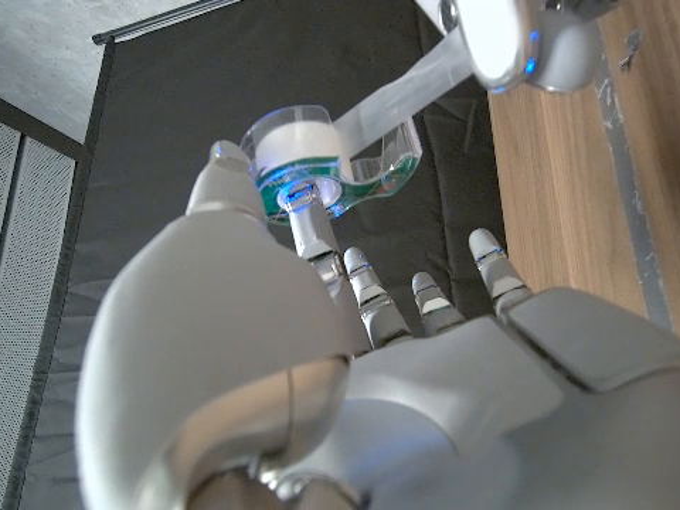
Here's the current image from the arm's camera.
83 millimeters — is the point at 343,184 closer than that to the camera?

No.

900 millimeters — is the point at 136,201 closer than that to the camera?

Yes.

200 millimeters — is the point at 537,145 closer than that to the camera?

No.

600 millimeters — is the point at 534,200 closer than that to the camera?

Yes.

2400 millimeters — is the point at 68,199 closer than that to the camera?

Yes.

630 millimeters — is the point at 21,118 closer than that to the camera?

No.

